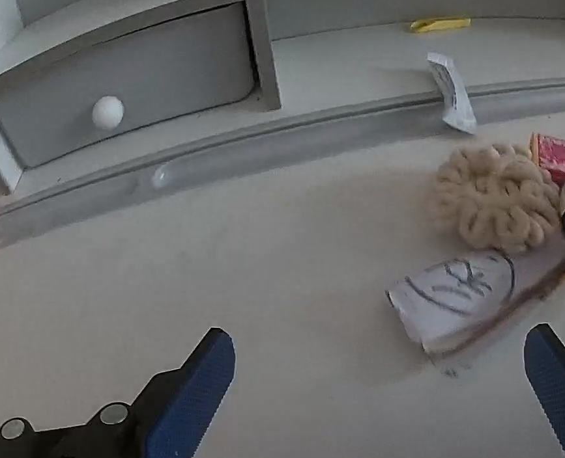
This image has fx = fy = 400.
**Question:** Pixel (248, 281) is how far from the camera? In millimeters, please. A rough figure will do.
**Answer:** 201 millimeters

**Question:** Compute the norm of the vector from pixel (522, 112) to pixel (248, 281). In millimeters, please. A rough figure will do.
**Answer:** 234 millimeters

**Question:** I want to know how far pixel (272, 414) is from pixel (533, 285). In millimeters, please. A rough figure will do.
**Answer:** 129 millimeters

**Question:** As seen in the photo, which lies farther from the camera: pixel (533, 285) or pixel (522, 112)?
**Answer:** pixel (522, 112)

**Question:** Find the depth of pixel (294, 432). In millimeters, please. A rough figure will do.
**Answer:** 149 millimeters

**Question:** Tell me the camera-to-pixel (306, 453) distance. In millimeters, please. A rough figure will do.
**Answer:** 142 millimeters

